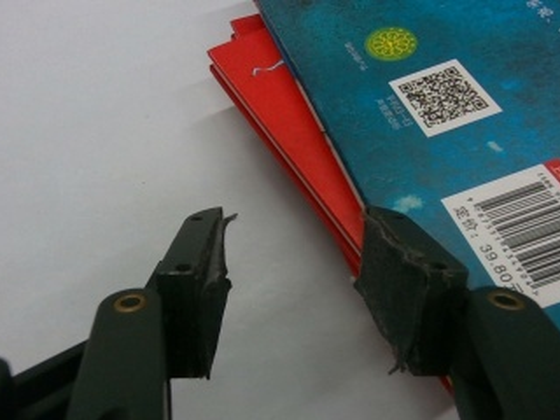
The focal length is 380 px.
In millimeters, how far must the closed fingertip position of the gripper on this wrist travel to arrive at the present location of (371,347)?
54

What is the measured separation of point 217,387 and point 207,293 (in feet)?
0.213

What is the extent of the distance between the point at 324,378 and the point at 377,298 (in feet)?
0.195

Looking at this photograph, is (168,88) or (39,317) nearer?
(39,317)

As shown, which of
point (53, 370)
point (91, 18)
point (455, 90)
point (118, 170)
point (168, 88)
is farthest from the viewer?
point (91, 18)

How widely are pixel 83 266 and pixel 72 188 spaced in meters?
0.040

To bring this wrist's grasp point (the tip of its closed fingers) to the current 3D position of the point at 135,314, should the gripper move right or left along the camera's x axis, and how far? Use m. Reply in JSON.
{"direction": "left", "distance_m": 0.031}

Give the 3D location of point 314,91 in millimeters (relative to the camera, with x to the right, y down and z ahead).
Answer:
(12, -42, 135)

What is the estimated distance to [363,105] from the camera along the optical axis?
125mm

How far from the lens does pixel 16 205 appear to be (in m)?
0.159

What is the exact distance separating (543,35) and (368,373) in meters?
0.130

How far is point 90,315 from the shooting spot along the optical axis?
13.7 centimetres

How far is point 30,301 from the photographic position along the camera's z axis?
0.456 feet

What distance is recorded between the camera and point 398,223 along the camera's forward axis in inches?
3.28

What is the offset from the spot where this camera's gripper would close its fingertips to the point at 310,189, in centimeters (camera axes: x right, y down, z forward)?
(0.3, -1.3, 0.3)

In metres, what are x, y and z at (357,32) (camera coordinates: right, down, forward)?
(0.031, -0.072, 0.154)

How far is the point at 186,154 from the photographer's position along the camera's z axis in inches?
6.92

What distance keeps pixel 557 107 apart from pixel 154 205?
0.474 ft

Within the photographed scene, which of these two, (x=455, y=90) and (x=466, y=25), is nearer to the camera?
(x=455, y=90)

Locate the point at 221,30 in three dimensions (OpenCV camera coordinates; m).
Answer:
(-0.035, -0.107, 0.223)

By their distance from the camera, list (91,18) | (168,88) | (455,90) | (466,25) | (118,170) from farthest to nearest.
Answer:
(91,18)
(168,88)
(118,170)
(466,25)
(455,90)

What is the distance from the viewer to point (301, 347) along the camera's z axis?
0.441 feet

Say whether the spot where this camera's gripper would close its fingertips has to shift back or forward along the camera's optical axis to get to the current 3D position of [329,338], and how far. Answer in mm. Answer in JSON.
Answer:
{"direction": "forward", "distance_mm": 23}

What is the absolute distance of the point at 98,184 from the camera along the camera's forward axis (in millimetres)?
166

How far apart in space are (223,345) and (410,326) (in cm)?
8.1

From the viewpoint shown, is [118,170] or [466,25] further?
[118,170]

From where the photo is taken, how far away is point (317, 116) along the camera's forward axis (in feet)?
0.427
